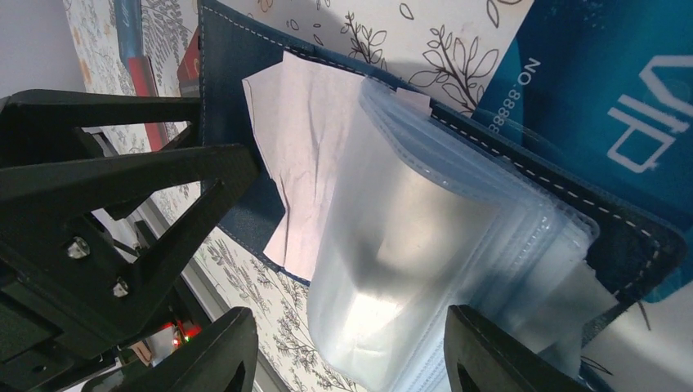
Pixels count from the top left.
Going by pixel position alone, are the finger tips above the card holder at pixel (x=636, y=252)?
No.
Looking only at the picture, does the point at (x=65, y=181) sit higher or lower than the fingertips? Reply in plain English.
In the picture, the point at (x=65, y=181) appears higher than the fingertips.
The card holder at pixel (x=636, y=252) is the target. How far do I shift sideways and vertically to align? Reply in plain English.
That's 5.5 cm right and 3.3 cm up.
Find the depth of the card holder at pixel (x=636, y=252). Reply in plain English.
6.8 cm or so.
